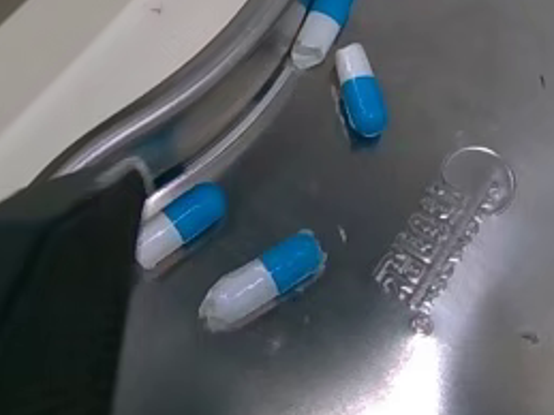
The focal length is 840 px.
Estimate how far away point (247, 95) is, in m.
0.158
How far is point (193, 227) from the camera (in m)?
0.150
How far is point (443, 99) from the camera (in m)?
0.173
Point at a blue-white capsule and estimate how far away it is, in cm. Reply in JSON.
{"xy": [287, 264], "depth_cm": 15.1}
